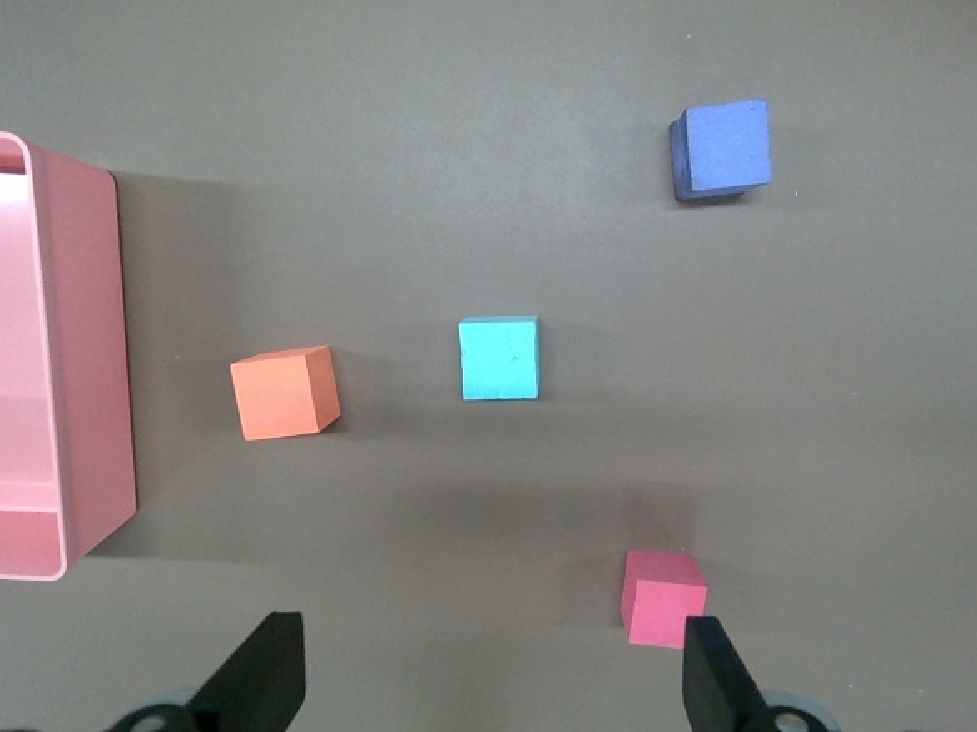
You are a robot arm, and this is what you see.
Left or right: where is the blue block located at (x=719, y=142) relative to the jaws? right
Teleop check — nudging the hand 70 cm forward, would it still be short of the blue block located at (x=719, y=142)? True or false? false
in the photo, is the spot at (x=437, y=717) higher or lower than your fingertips lower
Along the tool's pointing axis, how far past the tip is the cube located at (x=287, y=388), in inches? about 13.3 in
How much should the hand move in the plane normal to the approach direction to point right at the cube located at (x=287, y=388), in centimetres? left: 18.4 cm; up: 3.1 cm
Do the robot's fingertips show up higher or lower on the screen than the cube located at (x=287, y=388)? lower
